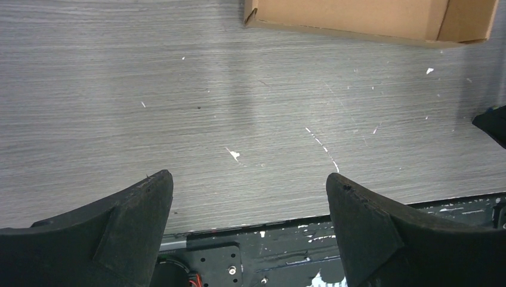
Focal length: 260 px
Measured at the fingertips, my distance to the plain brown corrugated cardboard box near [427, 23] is 33.1 centimetres.
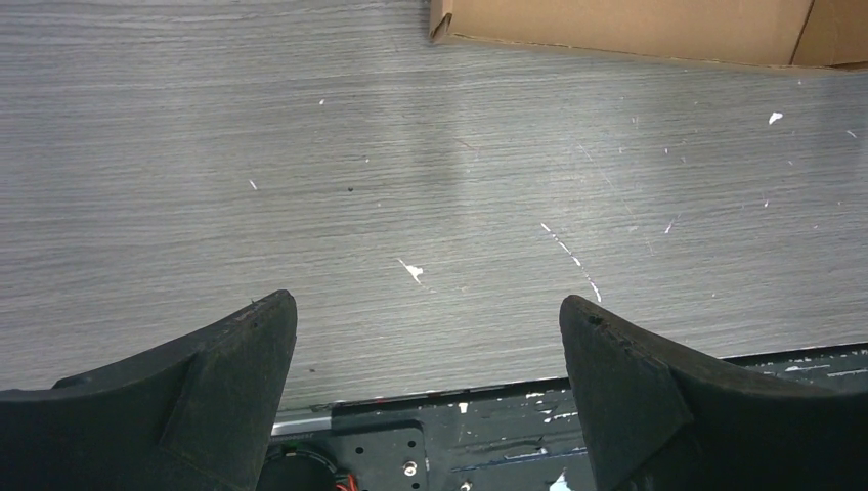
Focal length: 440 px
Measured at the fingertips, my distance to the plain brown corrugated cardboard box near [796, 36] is 33.3 centimetres.
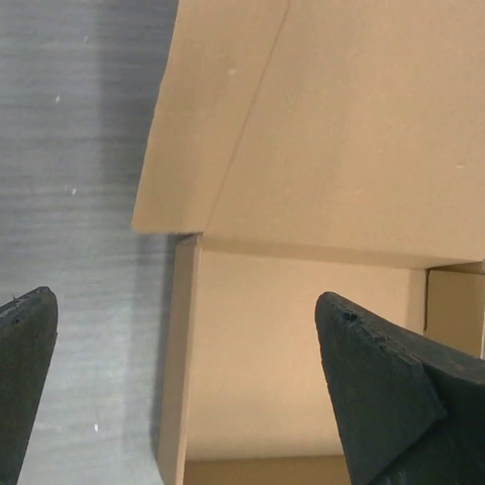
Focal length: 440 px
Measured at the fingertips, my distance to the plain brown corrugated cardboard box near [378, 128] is 17.9 centimetres.
